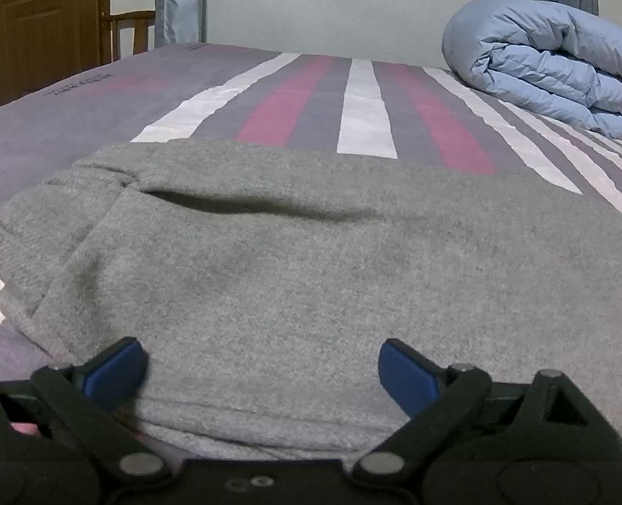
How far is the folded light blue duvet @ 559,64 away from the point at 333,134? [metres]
0.669 metres
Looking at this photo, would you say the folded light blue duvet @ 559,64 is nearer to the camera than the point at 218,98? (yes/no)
No
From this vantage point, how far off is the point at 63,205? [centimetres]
16.6 centimetres
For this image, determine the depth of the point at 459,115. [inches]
21.0 inches
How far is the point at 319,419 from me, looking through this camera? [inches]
4.6 inches
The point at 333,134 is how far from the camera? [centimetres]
39.5 centimetres
